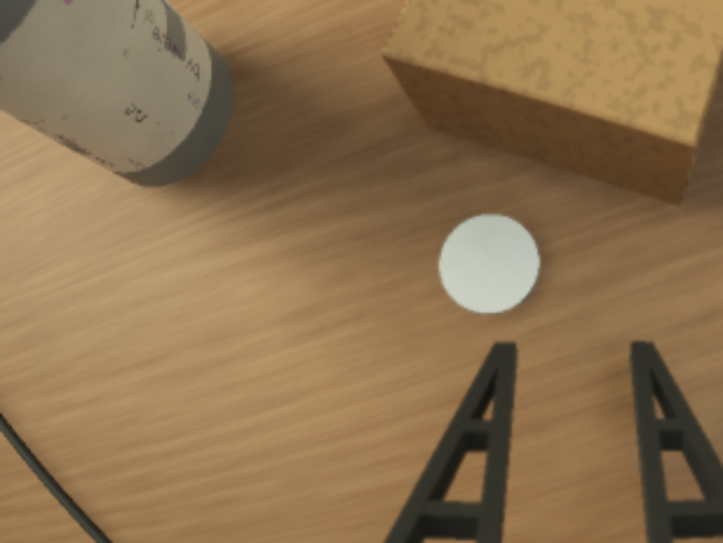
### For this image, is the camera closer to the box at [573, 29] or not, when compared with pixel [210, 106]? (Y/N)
Y.

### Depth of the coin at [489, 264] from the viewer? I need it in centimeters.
19.1

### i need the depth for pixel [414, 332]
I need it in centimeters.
19.6

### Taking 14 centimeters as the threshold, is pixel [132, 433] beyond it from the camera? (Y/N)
Y.

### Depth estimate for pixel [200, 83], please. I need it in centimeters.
21.0

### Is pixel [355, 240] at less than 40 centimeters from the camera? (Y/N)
Y.

